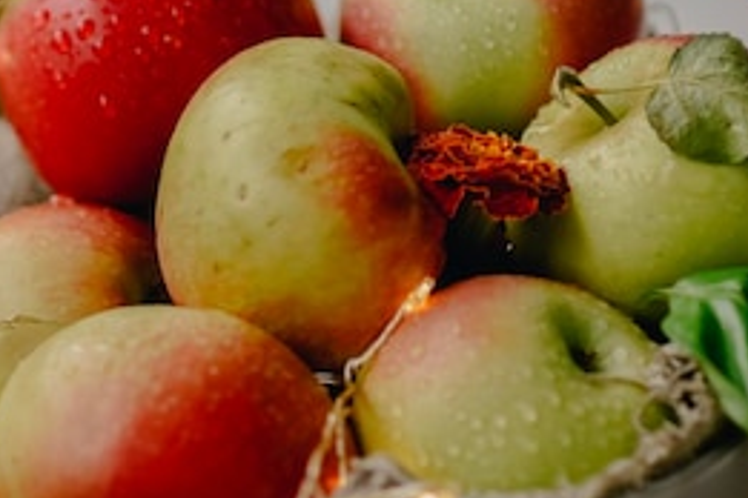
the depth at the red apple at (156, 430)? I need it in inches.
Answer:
approximately 24.6 inches
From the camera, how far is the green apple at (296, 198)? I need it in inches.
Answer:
approximately 26.1 inches
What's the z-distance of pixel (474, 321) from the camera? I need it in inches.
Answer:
approximately 25.5 inches
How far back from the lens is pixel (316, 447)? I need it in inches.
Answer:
approximately 25.2 inches
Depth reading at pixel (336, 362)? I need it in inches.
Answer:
approximately 26.6 inches
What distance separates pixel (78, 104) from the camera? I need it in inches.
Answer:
approximately 28.9 inches
